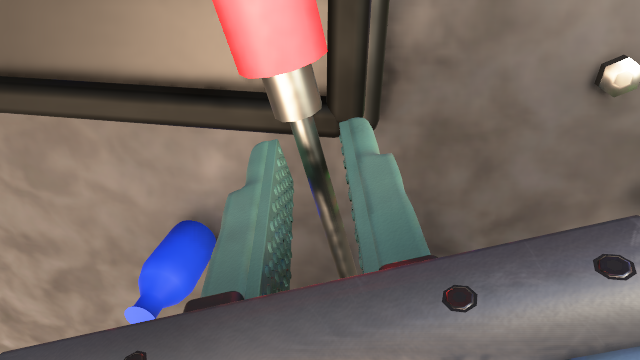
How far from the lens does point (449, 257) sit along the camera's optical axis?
0.212ft

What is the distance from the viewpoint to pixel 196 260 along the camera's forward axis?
1.191ft

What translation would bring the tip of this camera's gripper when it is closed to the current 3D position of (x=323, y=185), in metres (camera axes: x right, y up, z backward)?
(0.003, -0.012, 0.007)

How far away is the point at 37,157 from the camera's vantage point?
0.386m

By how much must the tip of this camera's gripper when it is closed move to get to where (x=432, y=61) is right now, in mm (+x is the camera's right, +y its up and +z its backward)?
(79, 72, -131)

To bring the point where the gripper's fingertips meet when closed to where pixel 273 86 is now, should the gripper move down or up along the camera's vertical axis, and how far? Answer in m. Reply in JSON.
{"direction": "up", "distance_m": 0.018}

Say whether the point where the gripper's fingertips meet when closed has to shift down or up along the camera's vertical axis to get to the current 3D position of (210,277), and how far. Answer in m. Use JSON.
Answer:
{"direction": "down", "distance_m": 0.032}

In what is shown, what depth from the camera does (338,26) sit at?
230 millimetres

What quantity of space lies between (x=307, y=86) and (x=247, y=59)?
0.78 inches

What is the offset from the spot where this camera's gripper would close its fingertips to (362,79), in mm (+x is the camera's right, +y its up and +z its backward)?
(27, 50, -94)

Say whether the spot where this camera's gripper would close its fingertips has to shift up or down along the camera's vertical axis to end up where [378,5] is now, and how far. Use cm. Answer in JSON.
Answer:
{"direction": "up", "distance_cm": 9.5}

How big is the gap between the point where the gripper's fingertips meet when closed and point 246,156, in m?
0.204

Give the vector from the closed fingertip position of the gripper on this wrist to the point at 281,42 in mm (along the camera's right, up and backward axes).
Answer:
(-8, 26, 44)

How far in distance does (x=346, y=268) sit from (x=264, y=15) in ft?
0.336

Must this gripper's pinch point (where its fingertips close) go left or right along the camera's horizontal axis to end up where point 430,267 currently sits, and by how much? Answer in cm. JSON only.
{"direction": "right", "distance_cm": 1.9}

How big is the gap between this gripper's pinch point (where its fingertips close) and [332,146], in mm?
178

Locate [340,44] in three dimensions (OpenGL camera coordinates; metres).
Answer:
(0.012, 0.077, -0.235)

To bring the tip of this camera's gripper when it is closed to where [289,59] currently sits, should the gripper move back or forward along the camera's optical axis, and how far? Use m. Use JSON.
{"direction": "back", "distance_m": 0.041}

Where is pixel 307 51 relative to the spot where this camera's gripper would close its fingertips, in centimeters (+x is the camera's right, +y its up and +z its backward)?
(-0.2, 2.5, 4.0)
